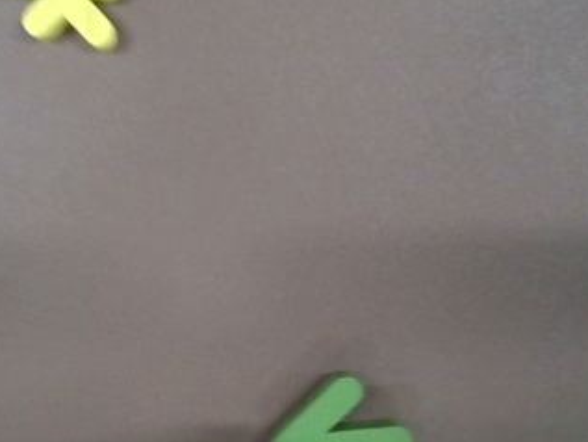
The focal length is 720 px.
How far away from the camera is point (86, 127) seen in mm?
200

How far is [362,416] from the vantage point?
211 millimetres

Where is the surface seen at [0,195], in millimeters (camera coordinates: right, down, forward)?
(-84, -7, 200)

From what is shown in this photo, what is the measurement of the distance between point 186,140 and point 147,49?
0.027 m

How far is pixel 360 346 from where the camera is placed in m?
0.210

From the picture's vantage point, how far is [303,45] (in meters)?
0.204

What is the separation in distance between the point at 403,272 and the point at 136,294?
77mm

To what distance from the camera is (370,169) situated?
20.7cm

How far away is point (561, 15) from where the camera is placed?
208mm

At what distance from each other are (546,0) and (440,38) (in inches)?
1.21

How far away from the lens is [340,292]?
208mm

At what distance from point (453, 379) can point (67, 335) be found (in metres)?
0.113

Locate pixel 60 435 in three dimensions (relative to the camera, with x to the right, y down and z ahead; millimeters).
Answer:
(-69, 64, 205)

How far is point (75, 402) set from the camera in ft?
0.672

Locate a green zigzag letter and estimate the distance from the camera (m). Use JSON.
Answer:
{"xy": [340, 439], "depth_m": 0.202}
